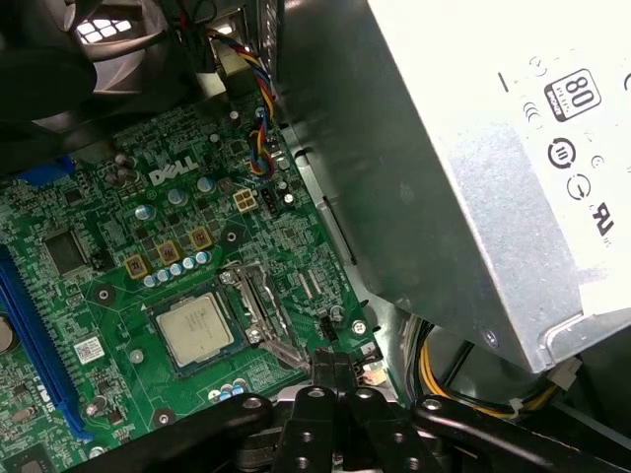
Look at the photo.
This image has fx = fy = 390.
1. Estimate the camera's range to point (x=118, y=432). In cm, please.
Around 21.1 centimeters.
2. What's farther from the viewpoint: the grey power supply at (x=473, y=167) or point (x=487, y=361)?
Point (x=487, y=361).
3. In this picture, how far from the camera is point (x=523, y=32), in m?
Around 0.083 meters.
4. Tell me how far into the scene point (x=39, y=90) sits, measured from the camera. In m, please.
Around 0.117 meters.
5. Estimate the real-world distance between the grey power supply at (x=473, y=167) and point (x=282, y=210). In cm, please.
Around 14.7 centimeters.
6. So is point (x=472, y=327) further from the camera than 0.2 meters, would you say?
No.
